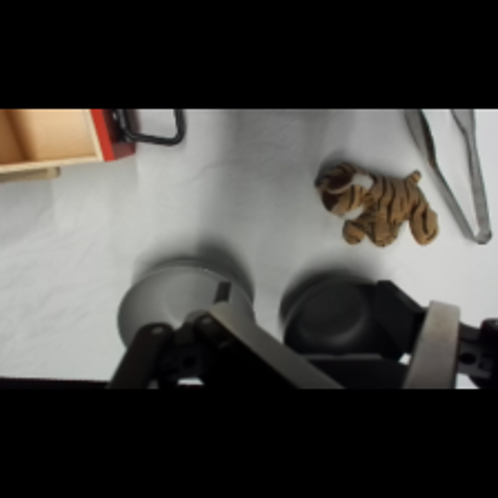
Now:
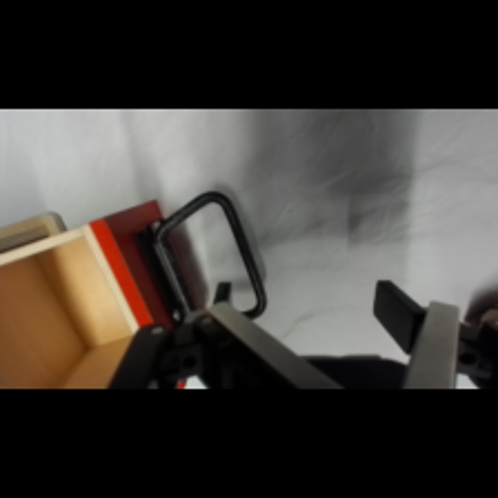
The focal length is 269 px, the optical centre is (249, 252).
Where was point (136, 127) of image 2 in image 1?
out of view
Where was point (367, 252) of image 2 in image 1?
[260, 120]
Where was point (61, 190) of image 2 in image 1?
out of view
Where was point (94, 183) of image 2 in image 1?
out of view
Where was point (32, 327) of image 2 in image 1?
out of view
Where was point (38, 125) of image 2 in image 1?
out of view
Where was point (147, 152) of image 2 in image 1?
out of view
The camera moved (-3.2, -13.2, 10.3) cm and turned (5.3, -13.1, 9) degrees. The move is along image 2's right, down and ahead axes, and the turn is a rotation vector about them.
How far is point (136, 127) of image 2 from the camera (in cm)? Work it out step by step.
Same point in image 1: out of view, so can't triangulate
Depth by eye ≈ 20.8 cm
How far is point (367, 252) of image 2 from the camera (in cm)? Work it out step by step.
Same point in image 1: (260, 120)
Lens distortion: small
With the camera's turn undone = (260, 120) rotated by (-5.3, 13.1, -9) degrees = (302, 142)
Parallax in y = 142 - 252 = -110 px
Pixels from centre = 142 - 252 = -110 px
Depth = (focal length · move down - pixels from centre · move ahead) / parallax = (269 · (-13.2) - (-110) · 10.3) / (-110) = (-3550.8 - (-1133)) / (-110) = -2417.8 / (-110) = 22.0 cm
